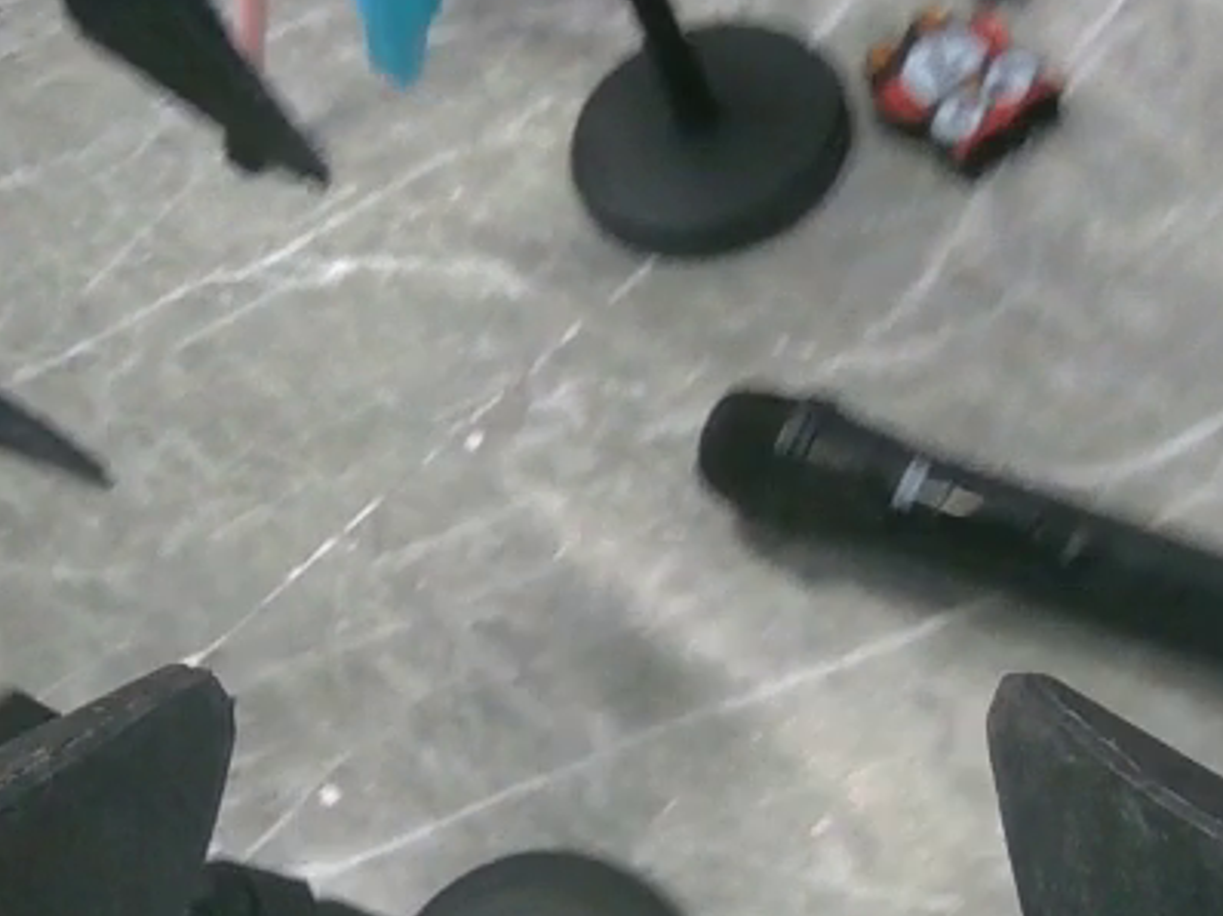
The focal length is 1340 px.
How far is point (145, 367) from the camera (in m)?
0.585
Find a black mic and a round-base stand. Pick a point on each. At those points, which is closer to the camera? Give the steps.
Black mic: pixel (803, 465), depth ~ 41.0 cm
Round-base stand: pixel (696, 189), depth ~ 51.5 cm
Comparison: 41.0 < 51.5
Closer: black mic
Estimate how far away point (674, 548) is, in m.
0.466
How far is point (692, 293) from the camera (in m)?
0.513
